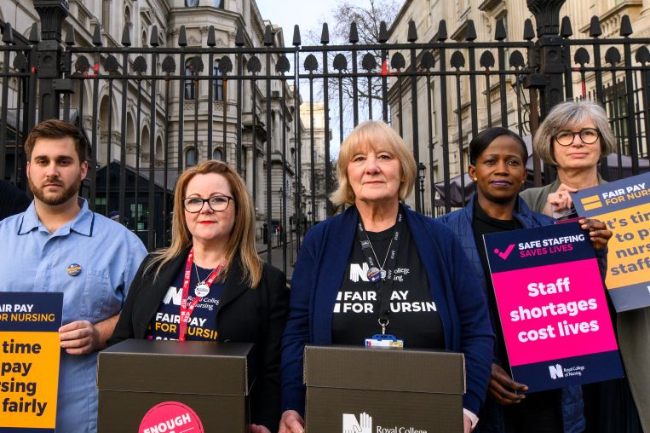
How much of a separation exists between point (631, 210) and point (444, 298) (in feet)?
3.87

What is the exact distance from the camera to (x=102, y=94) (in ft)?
68.9

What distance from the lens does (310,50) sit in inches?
190

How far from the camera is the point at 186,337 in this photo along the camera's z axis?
247cm

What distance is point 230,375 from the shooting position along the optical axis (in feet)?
7.18

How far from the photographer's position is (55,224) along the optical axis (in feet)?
8.77

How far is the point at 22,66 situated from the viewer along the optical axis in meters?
4.54

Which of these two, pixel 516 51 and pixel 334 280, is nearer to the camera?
pixel 334 280

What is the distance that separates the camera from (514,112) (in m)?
18.3

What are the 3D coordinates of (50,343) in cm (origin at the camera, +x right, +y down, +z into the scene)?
(-103, 48, 246)

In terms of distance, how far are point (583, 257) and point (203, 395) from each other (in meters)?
1.66

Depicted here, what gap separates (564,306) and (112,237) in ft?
6.18

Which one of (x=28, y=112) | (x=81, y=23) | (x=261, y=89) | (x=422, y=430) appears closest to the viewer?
(x=422, y=430)

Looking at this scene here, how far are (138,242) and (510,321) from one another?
1.57 metres

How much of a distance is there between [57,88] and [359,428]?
334 cm

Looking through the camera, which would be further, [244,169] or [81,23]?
[81,23]

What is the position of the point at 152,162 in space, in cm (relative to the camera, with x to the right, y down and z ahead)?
(-121, -38, 455)

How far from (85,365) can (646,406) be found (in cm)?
240

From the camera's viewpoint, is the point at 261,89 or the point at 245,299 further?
the point at 261,89

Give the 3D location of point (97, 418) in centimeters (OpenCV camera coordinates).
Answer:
(-80, 70, 232)

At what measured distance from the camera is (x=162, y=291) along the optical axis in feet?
8.20

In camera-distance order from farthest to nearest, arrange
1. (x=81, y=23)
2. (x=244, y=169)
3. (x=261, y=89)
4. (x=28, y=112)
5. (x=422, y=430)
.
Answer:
(x=261, y=89) → (x=81, y=23) → (x=244, y=169) → (x=28, y=112) → (x=422, y=430)

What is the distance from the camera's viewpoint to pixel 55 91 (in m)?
4.45
